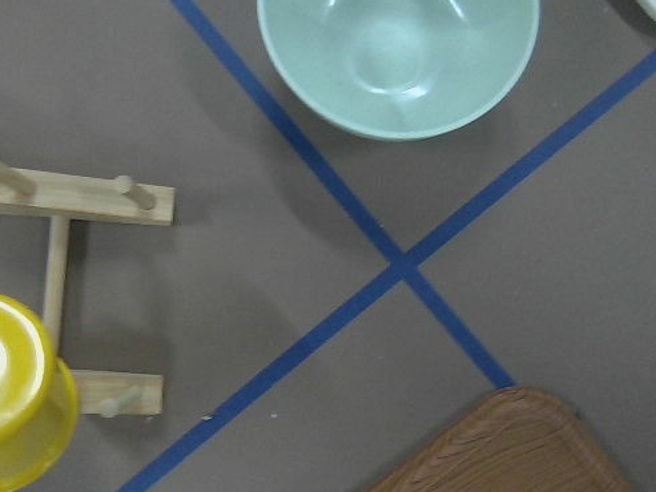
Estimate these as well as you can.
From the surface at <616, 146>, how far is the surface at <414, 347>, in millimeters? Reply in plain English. Roughly 160 mm in a straight line.
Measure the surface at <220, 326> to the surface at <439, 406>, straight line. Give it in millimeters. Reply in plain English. It's about 126 mm.
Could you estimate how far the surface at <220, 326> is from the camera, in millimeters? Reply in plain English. About 335 mm from the camera.
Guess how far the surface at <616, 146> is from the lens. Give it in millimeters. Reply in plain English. The surface at <616, 146> sits about 351 mm away.
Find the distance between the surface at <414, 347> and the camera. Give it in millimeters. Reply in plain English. 337 mm, roughly.
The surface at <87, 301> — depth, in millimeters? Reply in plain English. 334 mm, roughly.
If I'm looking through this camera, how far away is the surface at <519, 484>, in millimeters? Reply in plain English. Maybe 319 mm.
